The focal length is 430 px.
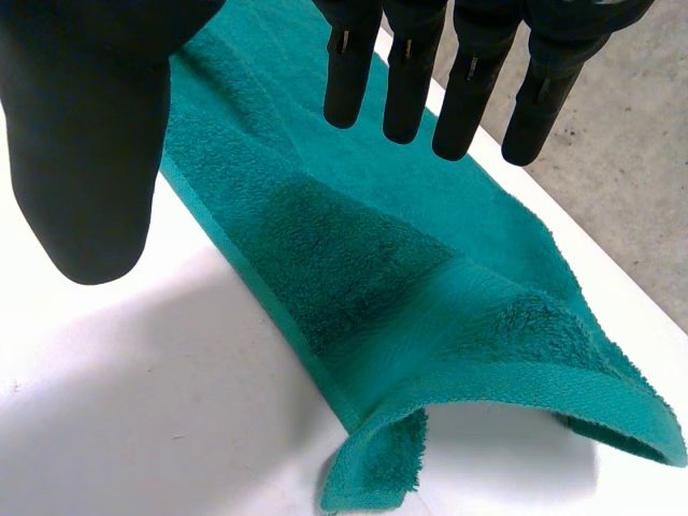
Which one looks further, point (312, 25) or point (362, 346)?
point (312, 25)

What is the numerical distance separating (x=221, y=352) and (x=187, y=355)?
1.3 cm

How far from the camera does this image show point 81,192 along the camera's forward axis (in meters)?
0.07

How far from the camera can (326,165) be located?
0.29m

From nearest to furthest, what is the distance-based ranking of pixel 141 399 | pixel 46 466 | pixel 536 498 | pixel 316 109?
pixel 46 466 → pixel 141 399 → pixel 536 498 → pixel 316 109

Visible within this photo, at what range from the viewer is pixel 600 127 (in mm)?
557

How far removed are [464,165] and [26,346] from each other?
397 mm

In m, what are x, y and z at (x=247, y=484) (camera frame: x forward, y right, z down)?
(0.137, -0.030, 0.075)

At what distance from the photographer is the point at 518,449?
0.22 meters

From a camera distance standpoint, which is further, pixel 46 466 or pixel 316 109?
pixel 316 109

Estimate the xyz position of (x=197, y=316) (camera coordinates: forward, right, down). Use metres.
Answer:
(0.162, -0.055, 0.024)

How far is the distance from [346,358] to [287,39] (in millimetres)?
311

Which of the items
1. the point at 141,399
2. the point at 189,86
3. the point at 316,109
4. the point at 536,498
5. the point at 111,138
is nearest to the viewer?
the point at 111,138

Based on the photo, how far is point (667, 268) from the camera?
0.55 m

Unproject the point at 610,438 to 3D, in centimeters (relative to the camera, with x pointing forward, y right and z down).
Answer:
(23.0, 14.8, 10.1)

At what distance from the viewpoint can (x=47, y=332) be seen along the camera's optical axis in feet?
0.43

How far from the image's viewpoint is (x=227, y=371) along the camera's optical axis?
0.510 feet

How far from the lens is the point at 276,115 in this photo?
0.29 metres

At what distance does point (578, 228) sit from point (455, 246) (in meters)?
0.36

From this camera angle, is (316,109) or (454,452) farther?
(316,109)

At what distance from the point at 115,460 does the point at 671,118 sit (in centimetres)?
64.9

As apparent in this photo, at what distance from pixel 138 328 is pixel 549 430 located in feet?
0.74

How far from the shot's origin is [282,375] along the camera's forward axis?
16.7cm
